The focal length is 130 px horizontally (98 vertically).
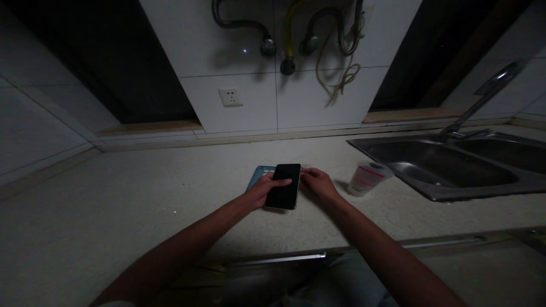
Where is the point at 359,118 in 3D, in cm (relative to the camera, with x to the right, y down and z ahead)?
(44.9, -24.1, 67.6)

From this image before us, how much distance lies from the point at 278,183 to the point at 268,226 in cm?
13.1

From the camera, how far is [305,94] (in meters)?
0.570

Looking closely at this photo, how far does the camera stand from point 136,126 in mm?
712

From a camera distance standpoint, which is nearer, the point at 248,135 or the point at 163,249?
the point at 163,249

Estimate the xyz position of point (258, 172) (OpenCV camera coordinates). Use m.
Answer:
(-0.043, 0.087, 0.477)

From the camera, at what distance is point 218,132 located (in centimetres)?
66.8

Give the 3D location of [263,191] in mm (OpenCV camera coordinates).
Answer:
(-17, 118, 313)

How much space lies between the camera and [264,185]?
317 millimetres

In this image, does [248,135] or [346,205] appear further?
[248,135]

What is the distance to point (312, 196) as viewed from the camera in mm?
350

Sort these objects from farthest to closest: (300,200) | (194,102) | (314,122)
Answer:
(314,122) > (194,102) > (300,200)

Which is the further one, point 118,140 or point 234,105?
point 118,140

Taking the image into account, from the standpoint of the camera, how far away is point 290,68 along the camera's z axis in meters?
0.453

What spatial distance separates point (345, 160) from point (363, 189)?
209 mm

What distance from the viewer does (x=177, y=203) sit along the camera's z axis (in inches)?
15.01

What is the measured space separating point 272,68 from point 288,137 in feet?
1.265

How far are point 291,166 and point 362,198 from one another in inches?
8.85

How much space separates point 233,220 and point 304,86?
0.659 metres

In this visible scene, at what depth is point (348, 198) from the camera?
14.52 inches

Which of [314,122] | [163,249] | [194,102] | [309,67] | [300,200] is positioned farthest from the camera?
[314,122]

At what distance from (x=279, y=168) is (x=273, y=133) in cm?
36.6

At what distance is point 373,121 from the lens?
2.388 ft
